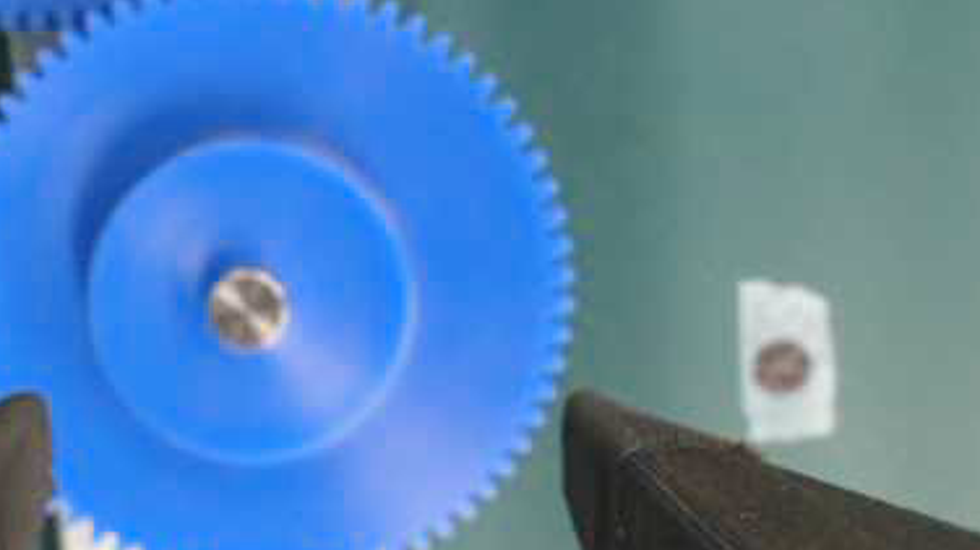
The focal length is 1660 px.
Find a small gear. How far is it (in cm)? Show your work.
Location: (261, 241)
Edges: (60, 46), (468, 513)
Apparent span = sqrt((468 - 60)^2 + (513 - 46)^2) = 620 px
Physical span ≈ 10.0 cm
Depth = focal length * physical span / apparent span = 1660 * 10.0 / 620 = 26.8 cm
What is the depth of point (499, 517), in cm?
34.3
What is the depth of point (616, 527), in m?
0.153
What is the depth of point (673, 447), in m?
0.140
